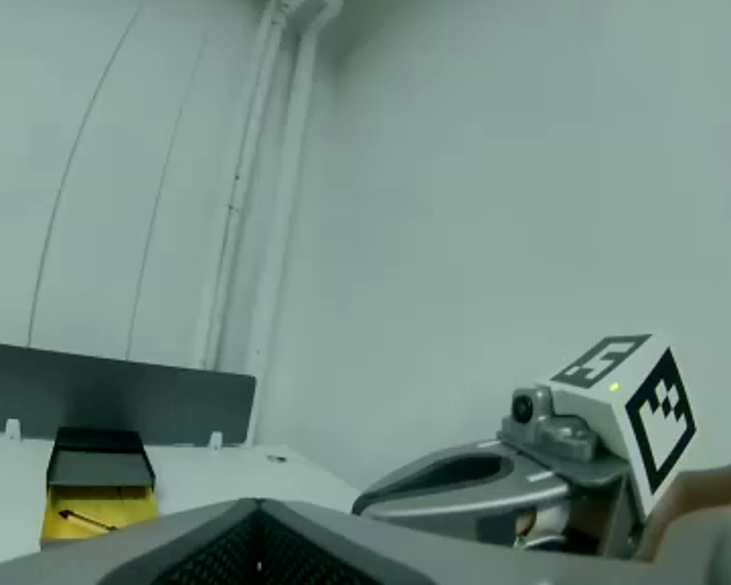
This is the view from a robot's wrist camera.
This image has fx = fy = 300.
| viewer distance to the surface at (96, 326) | 26 inches |
| farther from camera (the surface at (29, 395) vs the surface at (300, 316)) | the surface at (300, 316) |
| the surface at (442, 478) camera distance | 7 inches |
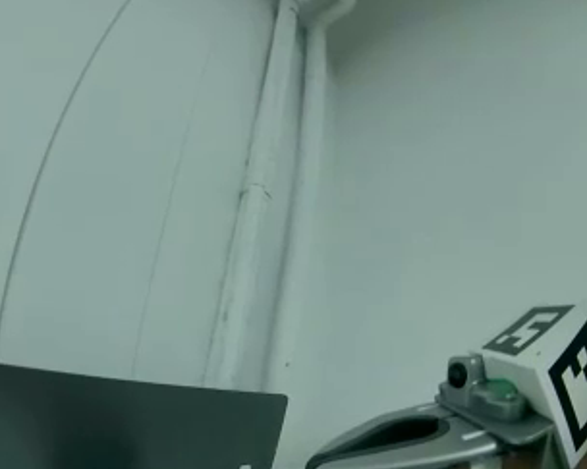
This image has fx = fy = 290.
| viewer distance to the surface at (273, 163) | 36 inches |
| farther from camera (the surface at (360, 249) vs the surface at (348, 383)) | the surface at (360, 249) |
| the surface at (209, 456) camera distance | 20 inches |
